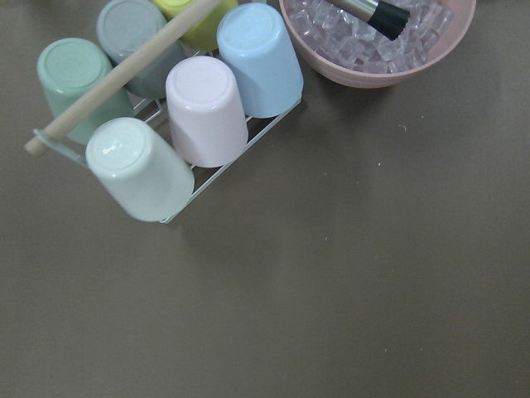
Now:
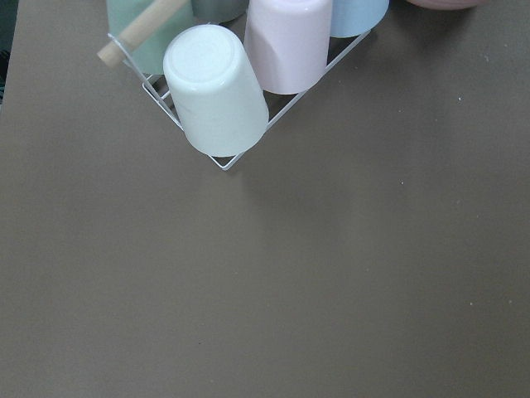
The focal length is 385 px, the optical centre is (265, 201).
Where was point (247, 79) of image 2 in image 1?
[161, 164]
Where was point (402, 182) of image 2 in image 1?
[324, 240]
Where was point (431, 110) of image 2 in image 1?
[353, 174]
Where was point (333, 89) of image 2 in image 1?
[266, 152]
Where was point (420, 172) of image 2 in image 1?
[341, 230]
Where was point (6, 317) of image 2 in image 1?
out of view
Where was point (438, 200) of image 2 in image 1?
[356, 257]
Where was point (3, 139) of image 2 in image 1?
out of view
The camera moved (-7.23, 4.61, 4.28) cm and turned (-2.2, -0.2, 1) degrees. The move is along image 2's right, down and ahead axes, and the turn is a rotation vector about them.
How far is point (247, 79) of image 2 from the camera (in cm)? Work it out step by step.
Same point in image 1: (161, 164)
Lens distortion: small
Without the rotation = (161, 164) rotated by (2.2, 0.2, -1) degrees = (161, 151)
Parallax in x = 161 − 247 = -86 px
Pixels from centre = 161 − 265 = -104 px
Depth = (focal length × move right − pixels from centre × move ahead) / parallax = (385 × (-7.23) − (-104) × 4.28) / (-86) = (-2783.55 − (-445.12)) / (-86) = -2338.43 / (-86) = 27.2 cm
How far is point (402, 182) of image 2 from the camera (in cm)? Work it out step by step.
Same point in image 1: (324, 240)
Lens distortion: small
Without the rotation = (324, 240) rotated by (2.2, 0.2, -1) degrees = (326, 224)
Parallax in x = 326 − 402 = -76 px
Pixels from centre = 326 − 265 = 61 px
Depth = (focal length × move right − pixels from centre × move ahead) / parallax = (385 × (-7.23) − 61 × 4.28) / (-76) = (-2783.55 − 261.08) / (-76) = -3044.63 / (-76) = 40.1 cm
